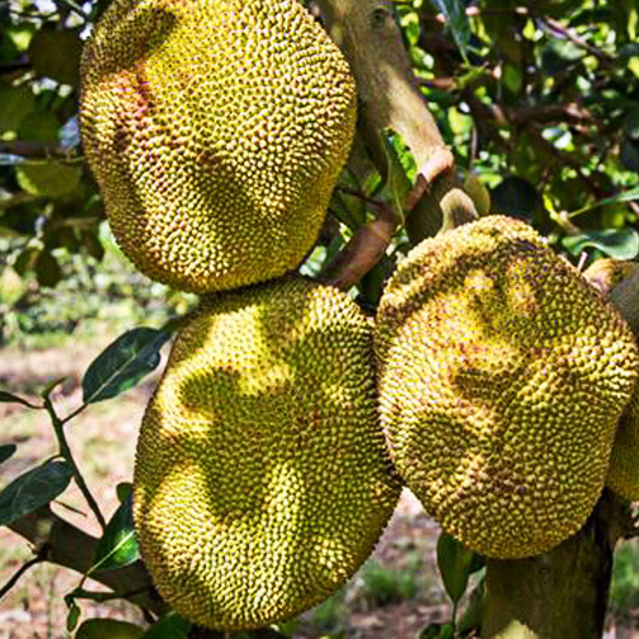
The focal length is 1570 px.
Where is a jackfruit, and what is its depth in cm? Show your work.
Location: (263, 457)
Opposite edges: (228, 628), (299, 277)
Size in the image = sqrt((299 - 228)^2 + (628 - 277)^2) = 358 px
Actual size: about 38.0 cm
Depth = focal length * actual size / size in the image = 1570 * 38.0 / 358 = 166.6 cm
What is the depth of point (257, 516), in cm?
164.4
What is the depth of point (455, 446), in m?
1.579
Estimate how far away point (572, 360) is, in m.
1.571
